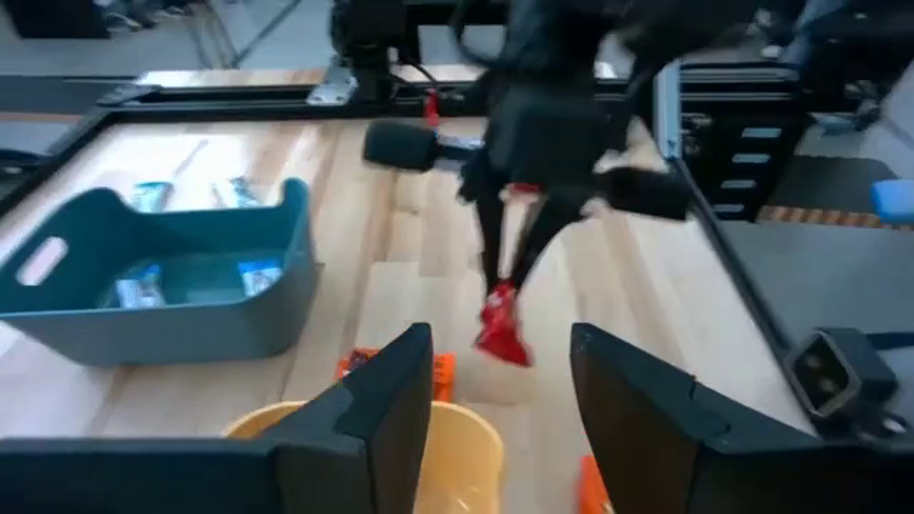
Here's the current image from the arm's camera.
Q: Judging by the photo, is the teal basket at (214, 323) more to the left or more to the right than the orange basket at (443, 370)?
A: Left.
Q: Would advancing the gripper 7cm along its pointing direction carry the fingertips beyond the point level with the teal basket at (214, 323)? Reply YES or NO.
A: NO.
